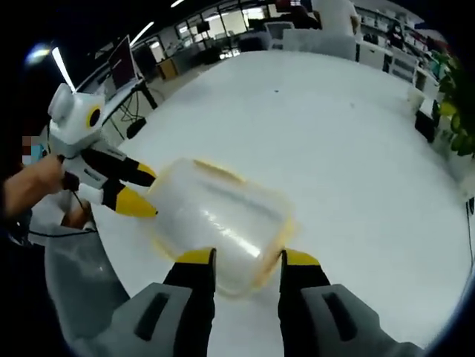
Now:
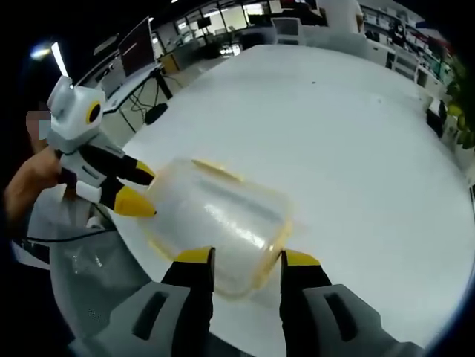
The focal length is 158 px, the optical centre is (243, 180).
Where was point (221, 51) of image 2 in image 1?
[220, 56]
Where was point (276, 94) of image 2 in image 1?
[233, 108]
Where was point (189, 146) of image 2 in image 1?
[150, 164]
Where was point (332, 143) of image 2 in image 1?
[270, 160]
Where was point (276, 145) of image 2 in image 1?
[213, 164]
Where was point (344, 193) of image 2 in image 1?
[266, 217]
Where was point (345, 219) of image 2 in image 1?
[261, 245]
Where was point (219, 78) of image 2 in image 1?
[193, 91]
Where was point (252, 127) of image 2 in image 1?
[199, 146]
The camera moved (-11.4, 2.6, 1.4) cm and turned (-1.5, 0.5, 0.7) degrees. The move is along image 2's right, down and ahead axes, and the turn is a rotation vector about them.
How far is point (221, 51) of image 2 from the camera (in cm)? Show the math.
In image 1: (220, 56)
Lens distortion: too large to triangulate
Estimated depth ≈ 344.1 cm
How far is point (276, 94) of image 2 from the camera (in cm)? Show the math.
In image 1: (233, 108)
Lens distortion: too large to triangulate
Estimated depth ≈ 35.2 cm
